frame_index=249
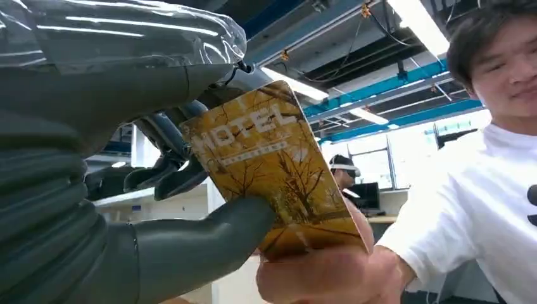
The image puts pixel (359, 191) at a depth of 2.65 m.
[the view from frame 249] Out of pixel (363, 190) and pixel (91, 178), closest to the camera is pixel (91, 178).
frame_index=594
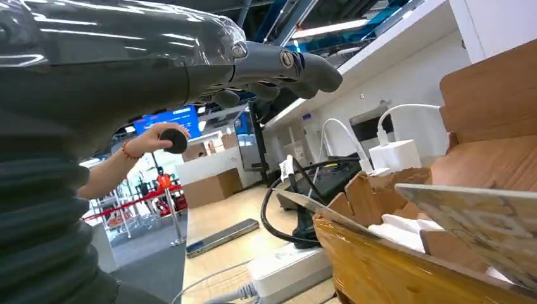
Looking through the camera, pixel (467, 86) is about 0.21 m away.
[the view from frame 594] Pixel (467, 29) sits 0.31 m from the camera.
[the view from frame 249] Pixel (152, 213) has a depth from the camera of 0.99 m.
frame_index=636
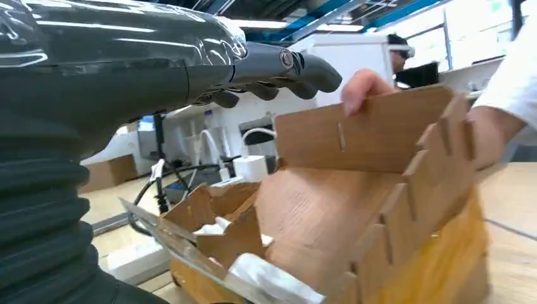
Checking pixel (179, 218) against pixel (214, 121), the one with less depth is pixel (179, 218).
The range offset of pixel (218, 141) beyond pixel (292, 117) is 0.80 m.
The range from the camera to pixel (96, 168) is 1.16 m.
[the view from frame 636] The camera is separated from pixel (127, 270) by 0.28 m.
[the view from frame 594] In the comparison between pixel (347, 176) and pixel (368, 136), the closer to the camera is pixel (347, 176).
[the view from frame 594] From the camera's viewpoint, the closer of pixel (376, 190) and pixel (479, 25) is pixel (376, 190).
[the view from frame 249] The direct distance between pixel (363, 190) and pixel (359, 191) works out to 0.05 m.
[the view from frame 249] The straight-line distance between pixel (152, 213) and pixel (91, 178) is 0.24 m.
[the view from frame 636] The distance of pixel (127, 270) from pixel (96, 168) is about 1.07 m.
